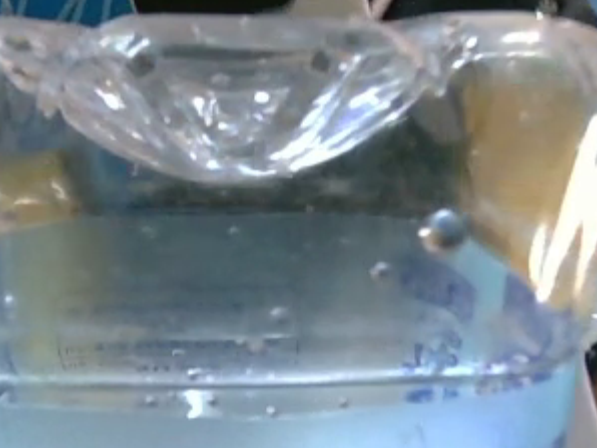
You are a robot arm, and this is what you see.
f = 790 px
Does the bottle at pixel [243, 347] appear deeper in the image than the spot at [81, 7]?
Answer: no
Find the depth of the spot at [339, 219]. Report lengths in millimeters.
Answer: 58 millimeters
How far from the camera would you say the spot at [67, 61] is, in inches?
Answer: 2.3 inches
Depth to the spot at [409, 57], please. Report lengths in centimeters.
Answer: 6.1 centimeters
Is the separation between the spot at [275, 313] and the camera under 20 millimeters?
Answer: no
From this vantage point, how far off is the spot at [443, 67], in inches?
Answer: 2.4 inches
